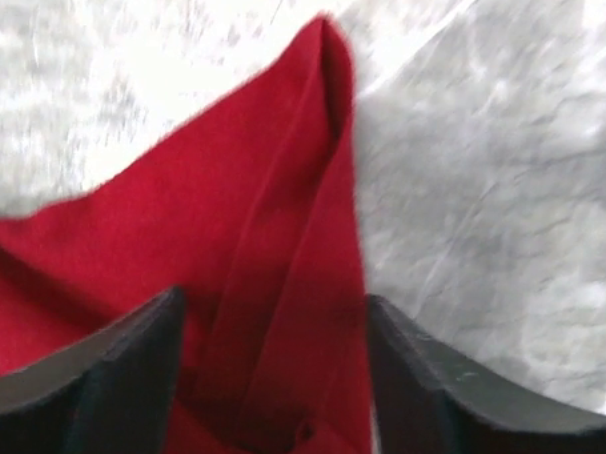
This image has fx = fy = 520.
Q1. What's the depth of point <151, 8> in this frame? Tell me briefly.
A1. Looking through the camera, point <151, 8> is about 15.7 cm away.

Q2. In the actual world, point <582, 200> is how far from the red cloth at <284, 185>? Tell me briefly.
A2. The distance from point <582, 200> to the red cloth at <284, 185> is 9.1 cm.

Q3. Is it more than 10 cm from the camera to the red cloth at <284, 185>?
A3. yes

